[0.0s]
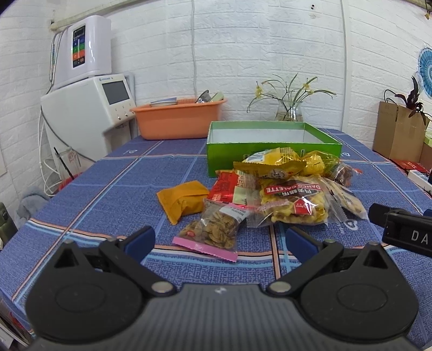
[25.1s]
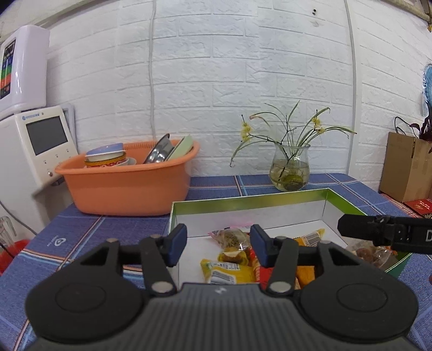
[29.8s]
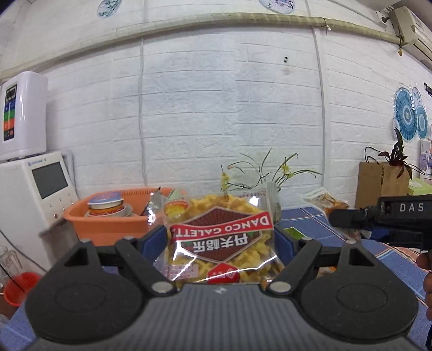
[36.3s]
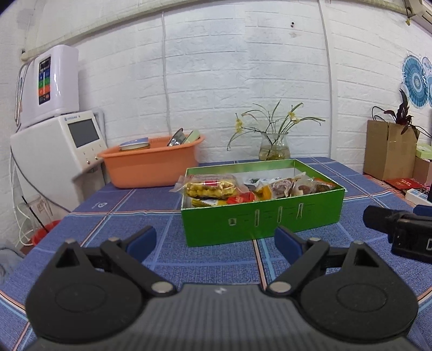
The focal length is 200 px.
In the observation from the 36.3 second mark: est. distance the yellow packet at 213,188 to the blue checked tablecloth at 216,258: 11.1 centimetres
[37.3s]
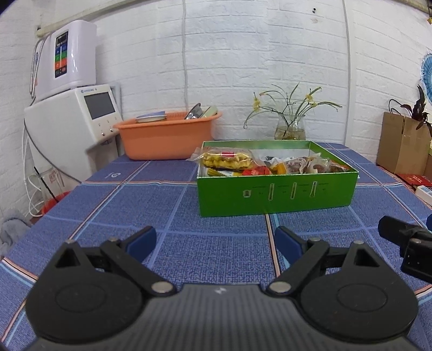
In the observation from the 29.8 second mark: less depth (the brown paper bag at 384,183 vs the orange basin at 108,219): the orange basin
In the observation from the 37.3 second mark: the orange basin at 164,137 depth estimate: 53.3 centimetres
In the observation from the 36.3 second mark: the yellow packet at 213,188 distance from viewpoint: 32.2 centimetres
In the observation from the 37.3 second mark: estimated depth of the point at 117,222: 30.4 centimetres
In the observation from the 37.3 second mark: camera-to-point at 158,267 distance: 22.2 centimetres
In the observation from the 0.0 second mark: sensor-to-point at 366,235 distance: 22.6 centimetres
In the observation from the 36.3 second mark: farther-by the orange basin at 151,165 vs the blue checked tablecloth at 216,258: 24.6 centimetres
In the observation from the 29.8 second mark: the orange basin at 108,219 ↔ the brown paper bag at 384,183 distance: 93.3 centimetres
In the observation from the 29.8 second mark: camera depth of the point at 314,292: 5.3 centimetres
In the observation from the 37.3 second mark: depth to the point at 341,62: 61.7 centimetres
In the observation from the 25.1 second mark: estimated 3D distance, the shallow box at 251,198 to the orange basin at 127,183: 22.2 centimetres
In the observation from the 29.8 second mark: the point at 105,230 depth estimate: 40.1 centimetres
